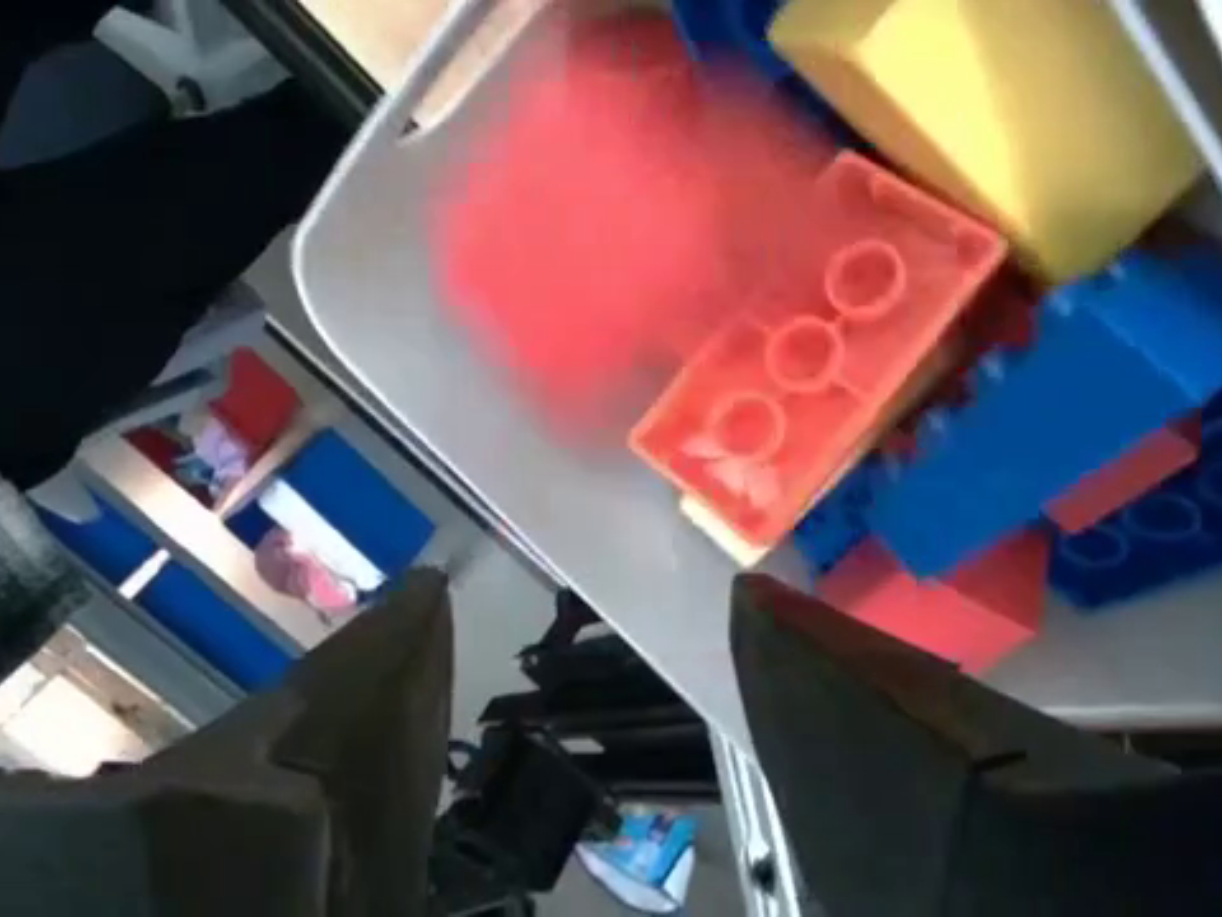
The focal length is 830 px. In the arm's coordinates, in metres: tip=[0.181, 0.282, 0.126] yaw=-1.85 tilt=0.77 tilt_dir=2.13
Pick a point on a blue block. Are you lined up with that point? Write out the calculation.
Blue block: pixel (1162, 327)
Going straight down, the gripper lands at: (812, 293)
Offset right in the image ≈ 0.049 m
Offset up in the image ≈ 0.016 m (measured in the arm's xy plane; from this camera angle, the point appears below the landing spot)
Image right, in the arm's axes = (cos(yaw), sin(yaw)) = (cos(-1.85), sin(-1.85)) = (-0.276, -0.961)
Image up, in the arm's axes = (-sin(yaw), cos(yaw)) = (0.961, -0.276)
Move = offset right · image right + offset up · image up = 0.049 · (-0.276, -0.961) + 0.016 · (0.961, -0.276) = (0.002, -0.052) m
New position = tip + move = (0.181, 0.282) + (0.002, -0.052) = (0.183, 0.230) m
Distance to move = √(0.002² + (-0.052)²) = 0.052 m
Lined up (within 0.02 m)? 0.052 ≥ 0.02, so no
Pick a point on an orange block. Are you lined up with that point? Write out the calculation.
Orange block: pixel (767, 419)
Going straight down, the gripper lands at: (812, 293)
Offset right in the image ≈ 0.002 m
Offset up in the image ≈ -0.020 m
Image right, in the arm's axes = (cos(yaw), sin(yaw)) = (cos(-1.85), sin(-1.85)) = (-0.276, -0.961)
Image up, in the arm's axes = (-sin(yaw), cos(yaw)) = (0.961, -0.276)
Move = offset right · image right + offset up · image up = 0.002 · (-0.276, -0.961) + (-0.020) · (0.961, -0.276) = (-0.020, 0.004) m
New position = tip + move = (0.181, 0.282) + (-0.020, 0.004) = (0.161, 0.286) m
Distance to move = √((-0.020)² + 0.004²) = 0.02040 m
Lined up (within 0.02 m)? 0.02040 ≥ 0.02, so no
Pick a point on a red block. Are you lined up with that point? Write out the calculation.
Red block: pixel (1167, 454)
Going straight down, the gripper lands at: (812, 293)
Offset right in the image ≈ 0.065 m
Offset up in the image ≈ -0.014 m
Image right, in the arm's axes = (cos(yaw), sin(yaw)) = (cos(-1.85), sin(-1.85)) = (-0.276, -0.961)
Image up, in the arm's axes = (-sin(yaw), cos(yaw)) = (0.961, -0.276)
Move = offset right · image right + offset up · image up = 0.065 · (-0.276, -0.961) + (-0.014) · (0.961, -0.276) = (-0.031, -0.059) m
New position = tip + move = (0.181, 0.282) + (-0.031, -0.059) = (0.150, 0.223) m
Distance to move = √((-0.031)² + (-0.059)²) = 0.067 m
Lined up (within 0.02 m)? 0.067 ≥ 0.02, so no
